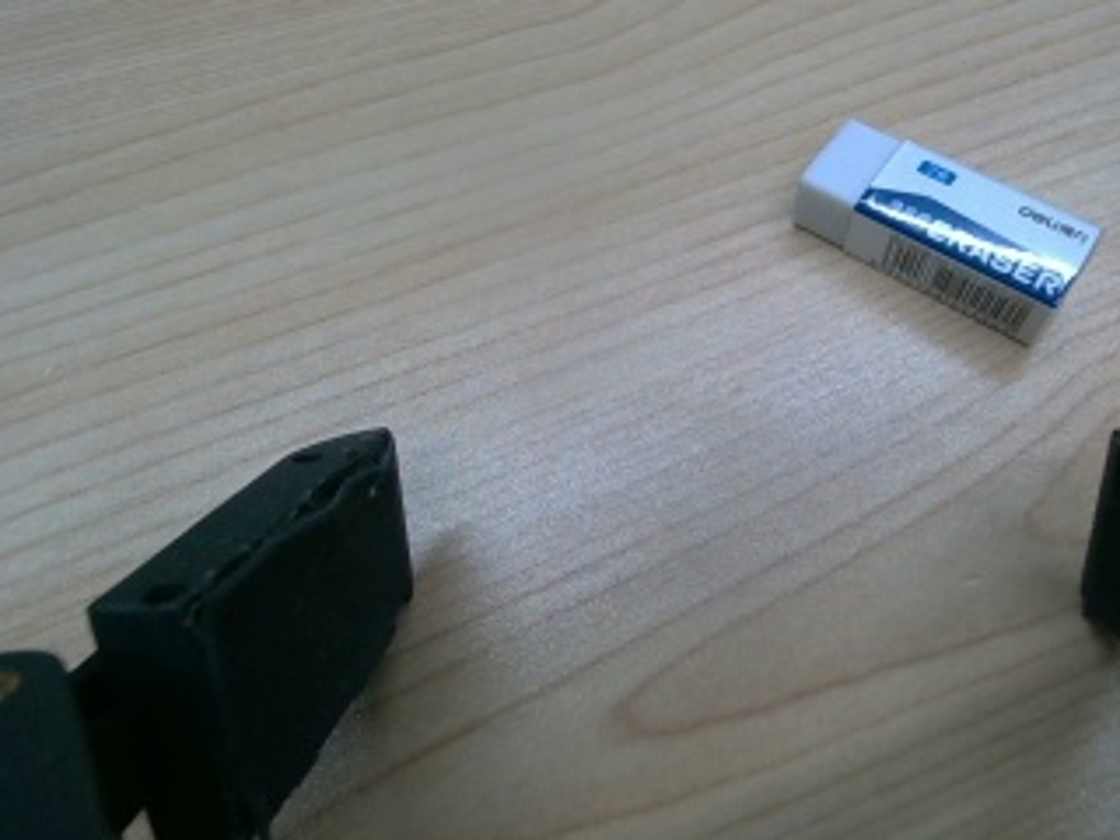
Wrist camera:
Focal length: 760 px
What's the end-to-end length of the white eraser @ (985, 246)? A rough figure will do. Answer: 4 centimetres
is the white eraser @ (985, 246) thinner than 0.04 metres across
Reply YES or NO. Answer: YES
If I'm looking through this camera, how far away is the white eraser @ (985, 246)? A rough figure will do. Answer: 11 centimetres
